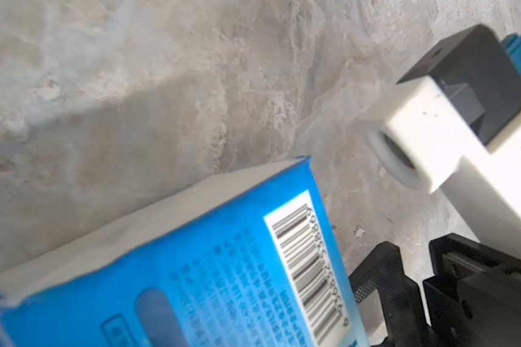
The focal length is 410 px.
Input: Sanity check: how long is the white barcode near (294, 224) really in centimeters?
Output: 4.5
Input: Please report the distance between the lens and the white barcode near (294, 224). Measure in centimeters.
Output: 12.2
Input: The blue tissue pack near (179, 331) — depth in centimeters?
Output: 9.6
